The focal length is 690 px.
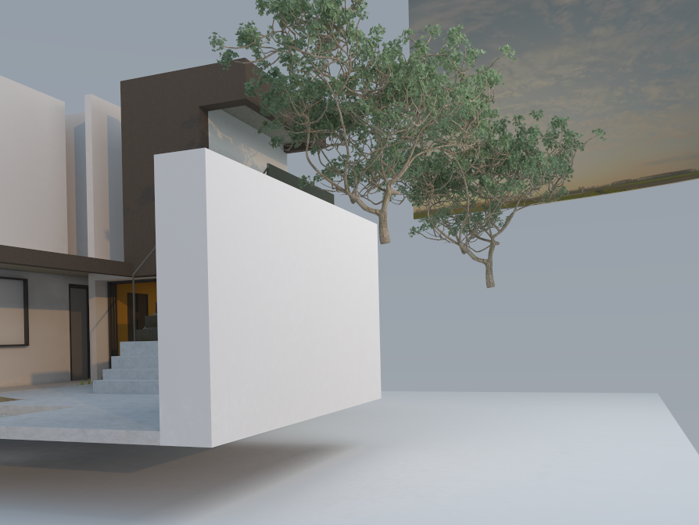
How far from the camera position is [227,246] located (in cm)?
575

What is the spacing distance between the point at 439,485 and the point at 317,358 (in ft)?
6.01

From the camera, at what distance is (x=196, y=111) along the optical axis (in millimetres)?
13022

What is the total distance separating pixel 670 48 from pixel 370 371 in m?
15.6

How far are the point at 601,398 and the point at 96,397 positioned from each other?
10.7 m

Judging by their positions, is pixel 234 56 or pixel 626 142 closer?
pixel 234 56

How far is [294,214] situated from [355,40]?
370 centimetres

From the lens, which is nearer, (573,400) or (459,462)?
(459,462)

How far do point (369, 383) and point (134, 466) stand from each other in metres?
3.04

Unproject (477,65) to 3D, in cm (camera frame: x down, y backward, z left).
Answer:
(-646, -2355, -422)

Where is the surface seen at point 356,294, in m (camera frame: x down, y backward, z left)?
(0.40, -8.54, -0.08)

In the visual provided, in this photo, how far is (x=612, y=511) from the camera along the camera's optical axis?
18.0 feet

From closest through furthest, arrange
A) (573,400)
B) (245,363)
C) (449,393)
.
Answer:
(245,363) < (573,400) < (449,393)

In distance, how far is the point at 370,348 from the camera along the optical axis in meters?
8.91

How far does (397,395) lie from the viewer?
662 inches

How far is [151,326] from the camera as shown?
10939 mm

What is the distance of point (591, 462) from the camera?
764 cm

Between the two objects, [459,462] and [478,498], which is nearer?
[478,498]

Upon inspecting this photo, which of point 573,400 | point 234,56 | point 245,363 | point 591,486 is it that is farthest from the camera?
point 573,400

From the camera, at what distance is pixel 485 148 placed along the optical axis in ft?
55.4

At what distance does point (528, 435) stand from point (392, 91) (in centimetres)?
572

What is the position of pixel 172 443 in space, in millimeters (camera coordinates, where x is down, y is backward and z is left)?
(1449, -5438, 1425)

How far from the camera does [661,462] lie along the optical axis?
755 cm
